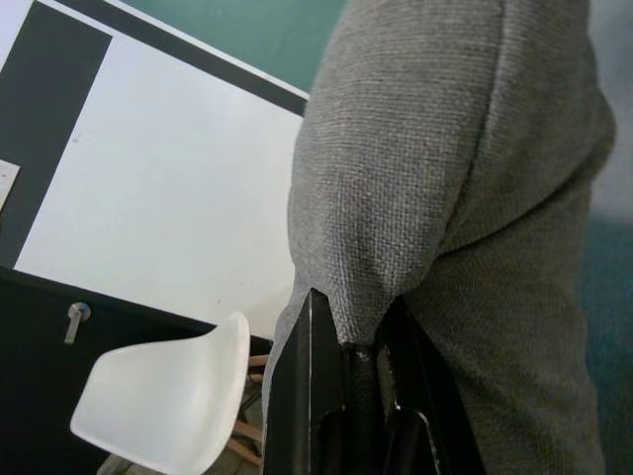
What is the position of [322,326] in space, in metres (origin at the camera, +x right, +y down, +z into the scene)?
(0.001, 0.018, 0.079)

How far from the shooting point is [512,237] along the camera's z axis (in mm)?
99

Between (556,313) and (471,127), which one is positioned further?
(556,313)

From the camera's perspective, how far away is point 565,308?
11.3 cm

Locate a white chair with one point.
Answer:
(167,396)

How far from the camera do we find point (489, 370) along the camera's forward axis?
0.323 feet

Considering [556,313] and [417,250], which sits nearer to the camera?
[417,250]

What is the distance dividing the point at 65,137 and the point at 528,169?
1.257 meters

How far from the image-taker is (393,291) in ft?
0.273

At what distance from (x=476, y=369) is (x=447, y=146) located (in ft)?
0.188

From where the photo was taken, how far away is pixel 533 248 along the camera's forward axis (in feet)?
0.335

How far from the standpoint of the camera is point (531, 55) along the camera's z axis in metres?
0.074

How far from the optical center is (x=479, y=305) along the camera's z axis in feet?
0.333

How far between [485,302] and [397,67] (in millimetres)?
62

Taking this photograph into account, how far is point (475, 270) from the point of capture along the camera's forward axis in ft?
0.330

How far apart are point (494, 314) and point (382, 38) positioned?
0.071 m

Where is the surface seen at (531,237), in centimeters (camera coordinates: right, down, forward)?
(5.4, 0.1, 10.1)
